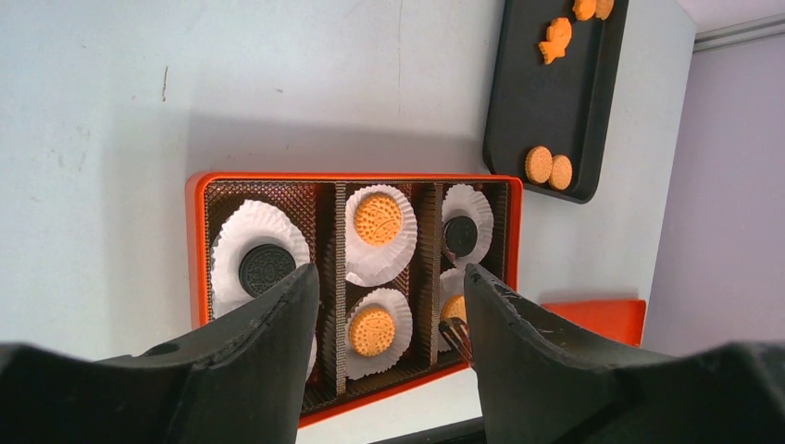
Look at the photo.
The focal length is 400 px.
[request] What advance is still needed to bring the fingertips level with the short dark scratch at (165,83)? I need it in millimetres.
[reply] Approx. 176 mm
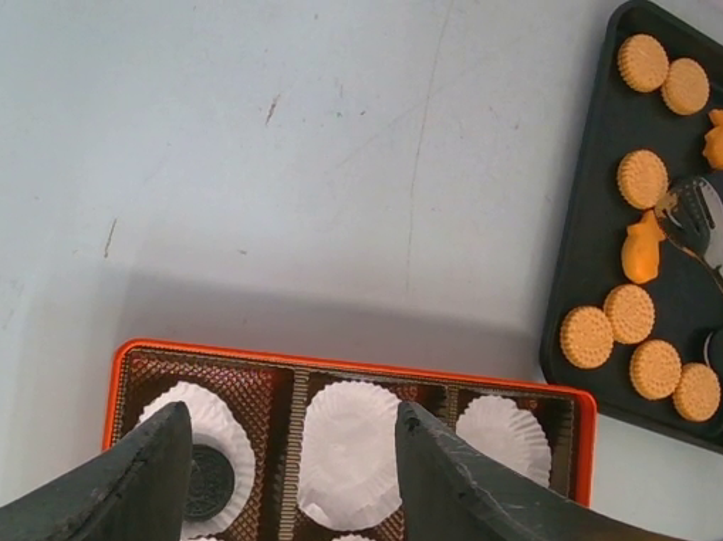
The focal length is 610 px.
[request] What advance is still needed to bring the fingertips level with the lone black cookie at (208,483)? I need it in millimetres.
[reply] Approx. 90 mm
